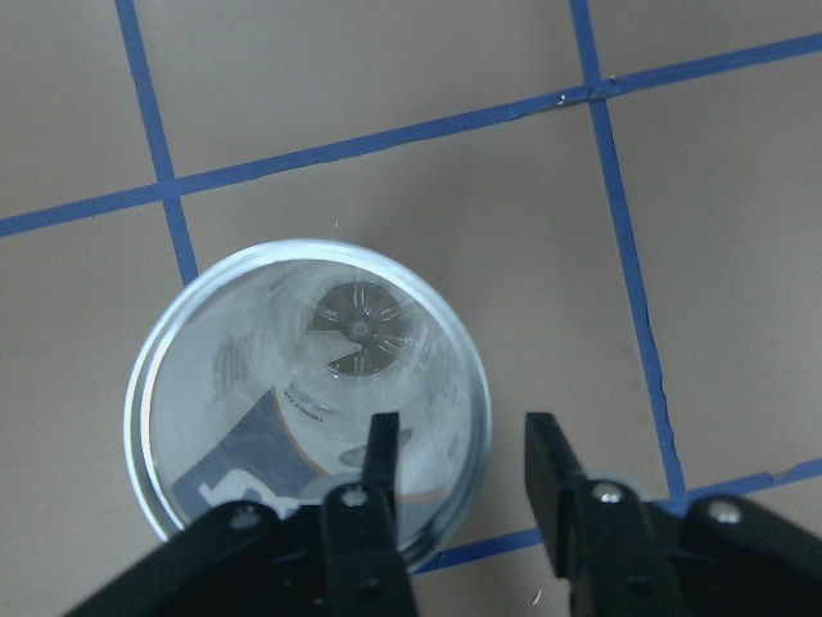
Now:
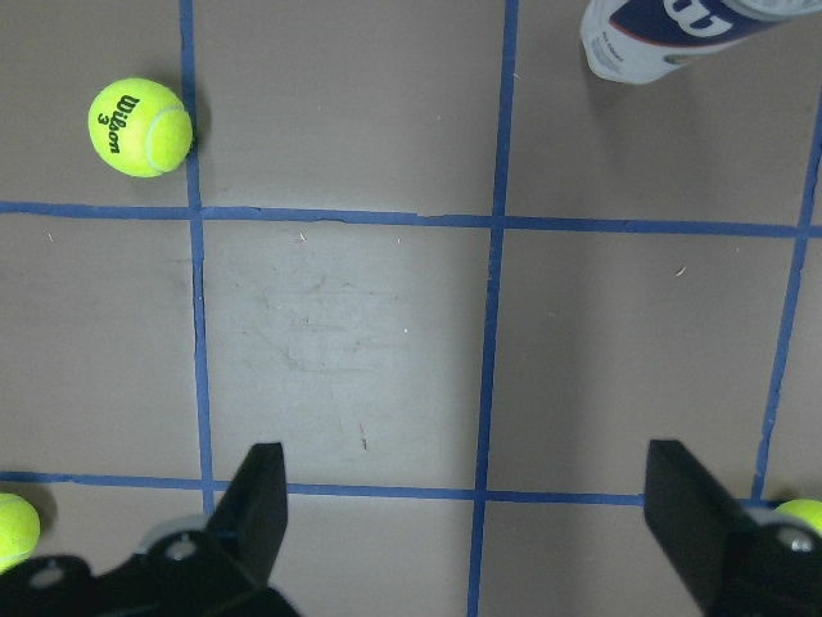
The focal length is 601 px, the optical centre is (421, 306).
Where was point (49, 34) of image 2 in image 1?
out of view
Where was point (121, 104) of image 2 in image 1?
out of view
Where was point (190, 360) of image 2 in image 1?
out of view
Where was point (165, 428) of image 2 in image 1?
out of view
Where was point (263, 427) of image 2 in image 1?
out of view
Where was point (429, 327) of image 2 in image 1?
out of view
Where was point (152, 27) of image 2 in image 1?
out of view
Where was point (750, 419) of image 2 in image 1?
out of view
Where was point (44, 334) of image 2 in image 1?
out of view
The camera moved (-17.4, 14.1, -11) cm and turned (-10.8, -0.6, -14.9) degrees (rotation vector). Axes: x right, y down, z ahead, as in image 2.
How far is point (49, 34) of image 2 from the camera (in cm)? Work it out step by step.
Same point in image 1: out of view, so can't triangulate
Depth ≈ 44.7 cm
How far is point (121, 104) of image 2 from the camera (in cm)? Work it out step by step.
Same point in image 1: out of view, so can't triangulate
Depth ≈ 39.8 cm
